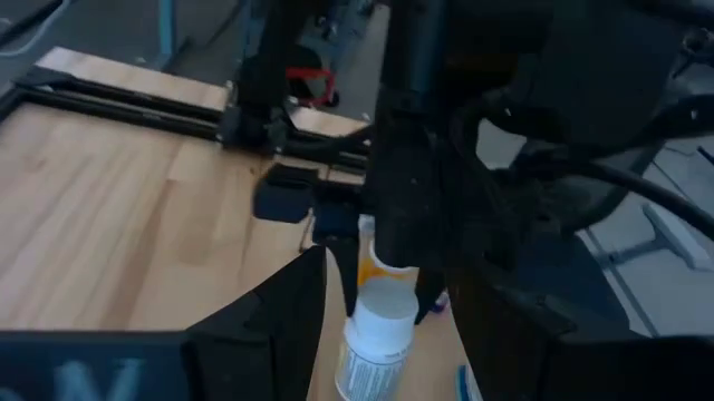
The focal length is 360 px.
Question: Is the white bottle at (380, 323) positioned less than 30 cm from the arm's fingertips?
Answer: Yes

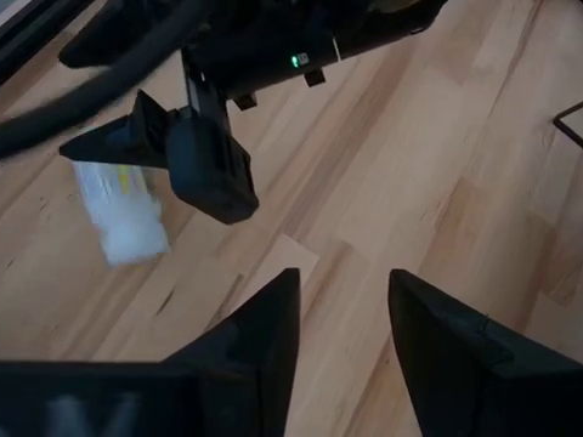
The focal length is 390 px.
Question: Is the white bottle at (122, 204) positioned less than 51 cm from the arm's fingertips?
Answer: Yes

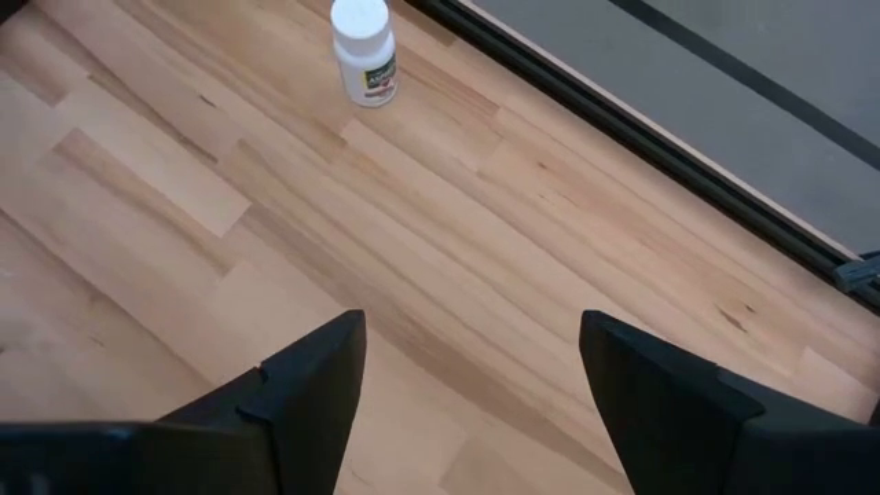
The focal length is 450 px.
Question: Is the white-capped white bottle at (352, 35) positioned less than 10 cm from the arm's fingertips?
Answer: No

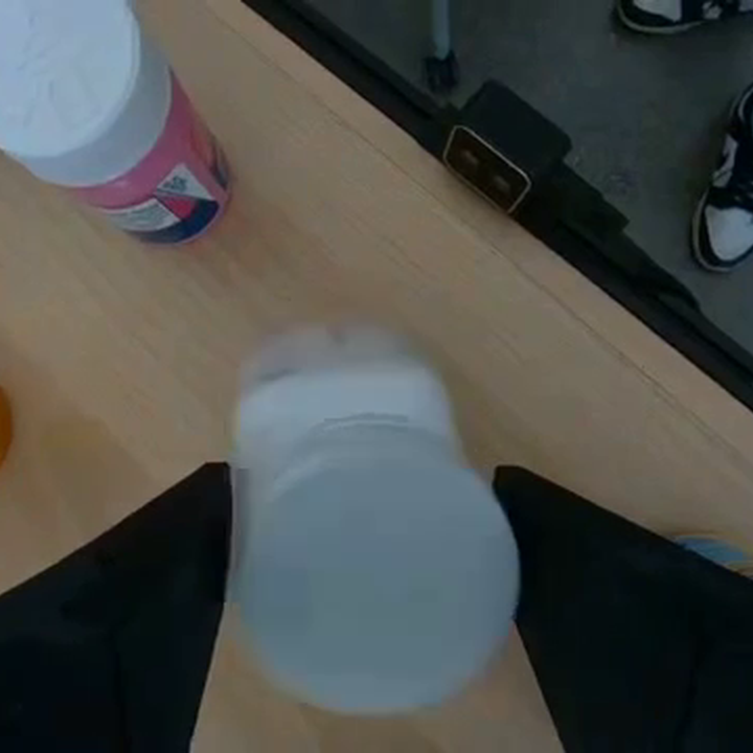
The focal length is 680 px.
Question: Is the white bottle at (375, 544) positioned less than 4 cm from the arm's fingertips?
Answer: Yes

